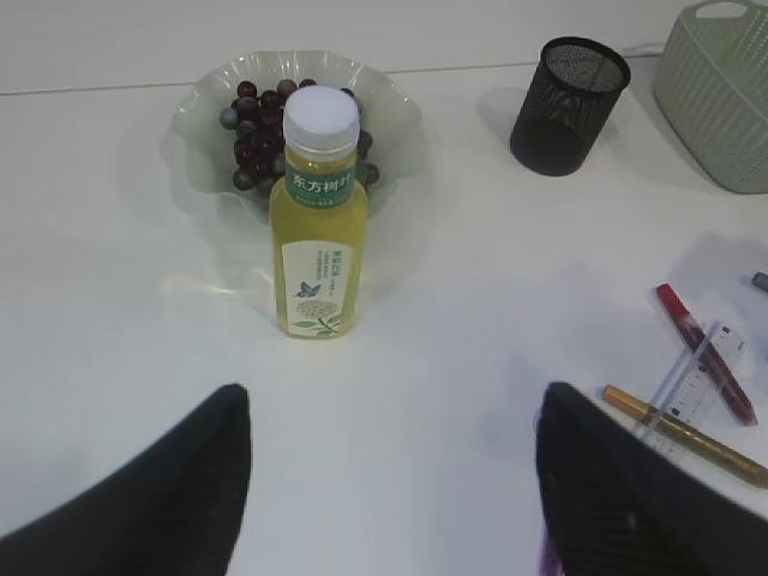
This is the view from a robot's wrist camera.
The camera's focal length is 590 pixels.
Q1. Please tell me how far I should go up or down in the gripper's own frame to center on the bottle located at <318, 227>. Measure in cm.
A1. The gripper should go 3.0 centimeters down.

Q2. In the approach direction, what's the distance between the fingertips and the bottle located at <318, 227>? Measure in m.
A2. 0.235 meters.

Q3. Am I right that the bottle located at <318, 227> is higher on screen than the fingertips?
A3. Yes.

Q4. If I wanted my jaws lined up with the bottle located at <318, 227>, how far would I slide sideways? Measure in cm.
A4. 4.3 centimeters left, roughly.

